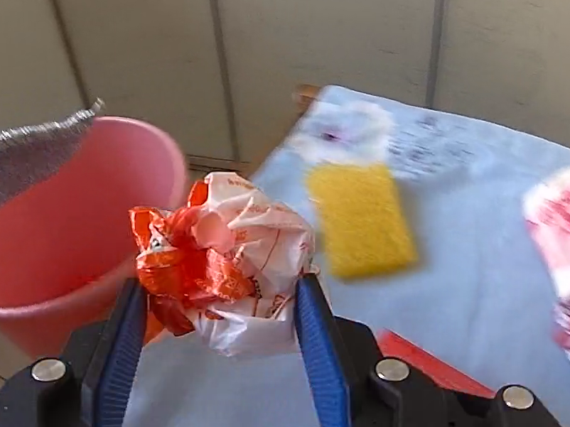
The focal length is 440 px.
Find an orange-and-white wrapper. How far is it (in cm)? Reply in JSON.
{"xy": [219, 266], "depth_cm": 11.7}
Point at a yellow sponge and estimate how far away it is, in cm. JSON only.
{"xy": [366, 234], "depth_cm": 25.4}
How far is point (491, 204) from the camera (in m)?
0.27
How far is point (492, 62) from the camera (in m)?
0.62
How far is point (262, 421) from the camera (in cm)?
19.3
